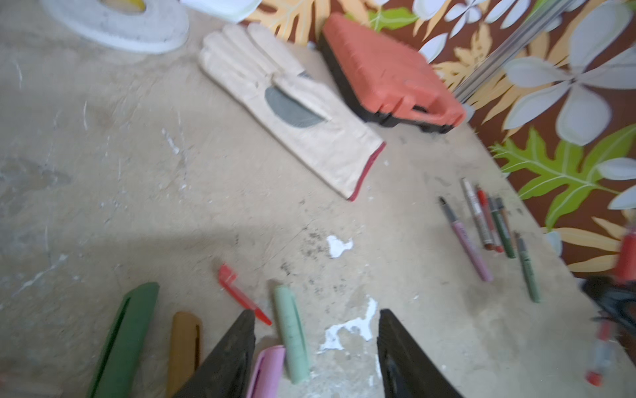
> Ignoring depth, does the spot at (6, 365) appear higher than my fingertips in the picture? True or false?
false
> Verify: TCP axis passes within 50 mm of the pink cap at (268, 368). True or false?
false
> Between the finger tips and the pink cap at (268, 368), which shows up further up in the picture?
the finger tips
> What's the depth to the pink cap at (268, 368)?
approximately 140 mm
